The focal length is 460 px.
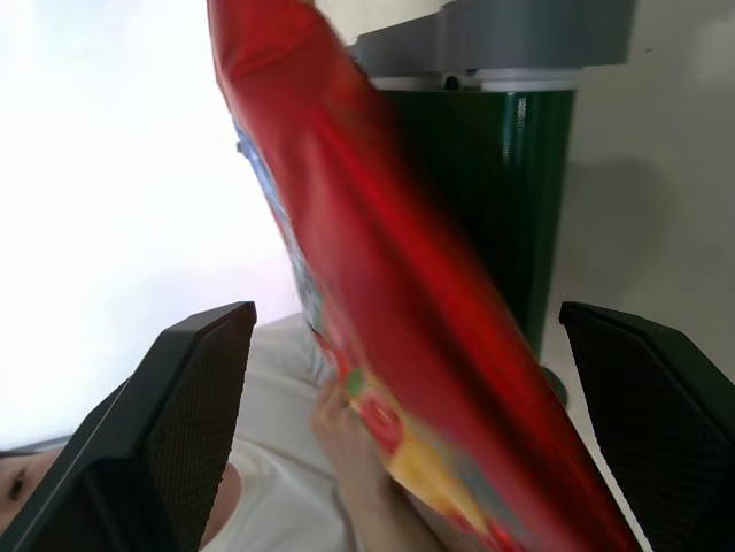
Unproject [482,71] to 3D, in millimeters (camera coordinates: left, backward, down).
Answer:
(-21, -82, -37)

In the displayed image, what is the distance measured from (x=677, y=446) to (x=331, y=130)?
0.231 feet

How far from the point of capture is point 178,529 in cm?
6.5

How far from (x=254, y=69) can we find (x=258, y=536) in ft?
1.686

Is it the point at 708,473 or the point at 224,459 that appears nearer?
the point at 708,473

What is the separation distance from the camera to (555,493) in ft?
0.224

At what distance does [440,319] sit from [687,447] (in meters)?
0.039

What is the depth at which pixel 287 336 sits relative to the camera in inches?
26.61

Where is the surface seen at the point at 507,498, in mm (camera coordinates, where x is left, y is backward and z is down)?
(-22, -73, 36)

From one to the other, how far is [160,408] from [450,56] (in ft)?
0.255

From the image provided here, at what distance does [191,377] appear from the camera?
6.9 centimetres

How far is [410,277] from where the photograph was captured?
0.222 ft

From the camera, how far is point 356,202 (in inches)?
2.72

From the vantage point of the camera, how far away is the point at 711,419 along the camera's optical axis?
60 mm

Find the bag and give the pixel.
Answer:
(391, 322)

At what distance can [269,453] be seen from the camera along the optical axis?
534 mm
